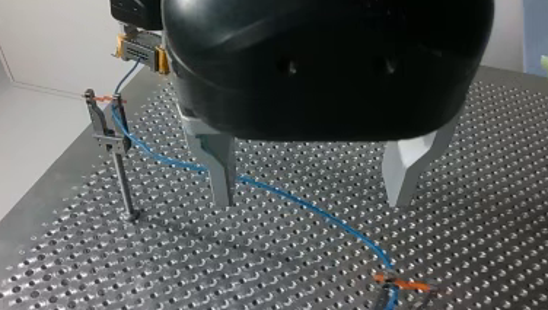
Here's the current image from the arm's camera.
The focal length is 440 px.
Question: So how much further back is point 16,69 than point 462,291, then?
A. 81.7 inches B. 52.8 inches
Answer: B

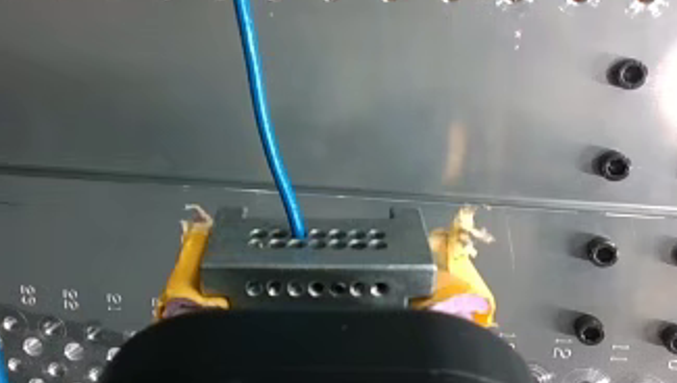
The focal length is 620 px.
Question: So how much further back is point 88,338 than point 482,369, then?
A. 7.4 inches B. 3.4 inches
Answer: A

